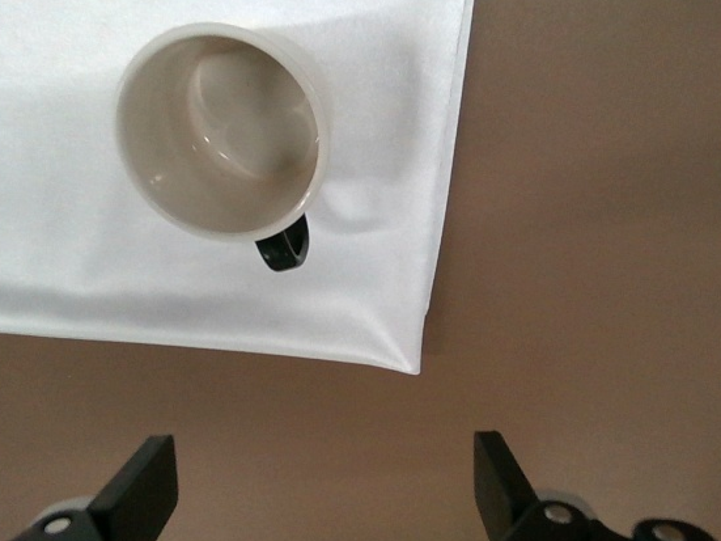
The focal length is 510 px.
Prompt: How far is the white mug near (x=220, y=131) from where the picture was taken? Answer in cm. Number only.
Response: 30.4

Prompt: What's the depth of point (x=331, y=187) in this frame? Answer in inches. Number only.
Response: 12.4

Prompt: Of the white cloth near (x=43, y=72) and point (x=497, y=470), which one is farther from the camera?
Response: white cloth near (x=43, y=72)

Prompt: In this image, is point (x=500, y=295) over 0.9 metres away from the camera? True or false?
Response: False.

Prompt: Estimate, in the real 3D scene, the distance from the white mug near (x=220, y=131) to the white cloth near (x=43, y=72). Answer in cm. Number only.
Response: 10.7

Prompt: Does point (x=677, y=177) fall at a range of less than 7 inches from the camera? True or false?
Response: False.

